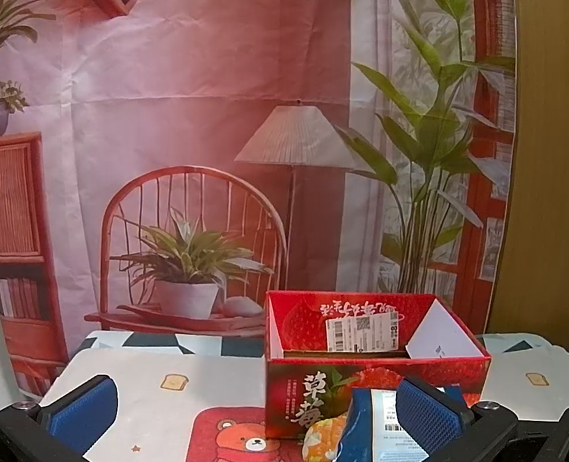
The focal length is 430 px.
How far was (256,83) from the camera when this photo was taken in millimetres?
831

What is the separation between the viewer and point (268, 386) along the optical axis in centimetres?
51.8

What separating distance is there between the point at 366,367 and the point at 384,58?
0.62 m

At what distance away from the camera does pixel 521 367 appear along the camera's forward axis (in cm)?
71.8

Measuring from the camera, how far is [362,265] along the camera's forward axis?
0.94 m

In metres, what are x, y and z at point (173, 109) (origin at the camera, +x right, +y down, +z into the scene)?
(-0.222, -0.252, 0.841)

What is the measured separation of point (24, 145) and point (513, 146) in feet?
3.62

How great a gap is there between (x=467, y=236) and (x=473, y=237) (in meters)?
0.02

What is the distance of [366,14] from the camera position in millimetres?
800

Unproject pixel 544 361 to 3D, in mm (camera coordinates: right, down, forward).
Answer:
(534, 249, 736)

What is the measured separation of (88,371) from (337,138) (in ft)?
2.13

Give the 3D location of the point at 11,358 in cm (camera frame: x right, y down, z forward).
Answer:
(-75.1, 33.7, 97.9)

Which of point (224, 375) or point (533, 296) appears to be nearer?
point (224, 375)

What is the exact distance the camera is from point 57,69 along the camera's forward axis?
0.81 meters

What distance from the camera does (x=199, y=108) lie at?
0.84 meters

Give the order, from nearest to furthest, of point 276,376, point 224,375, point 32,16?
point 276,376, point 224,375, point 32,16

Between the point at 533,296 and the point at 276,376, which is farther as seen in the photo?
the point at 533,296

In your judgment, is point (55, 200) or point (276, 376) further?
point (55, 200)

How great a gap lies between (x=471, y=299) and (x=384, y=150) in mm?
411

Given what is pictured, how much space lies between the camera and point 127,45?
31.64 inches

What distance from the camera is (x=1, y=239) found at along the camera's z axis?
2.939 ft

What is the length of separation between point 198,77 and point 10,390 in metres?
1.13

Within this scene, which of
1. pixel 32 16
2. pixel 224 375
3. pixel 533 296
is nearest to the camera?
pixel 224 375
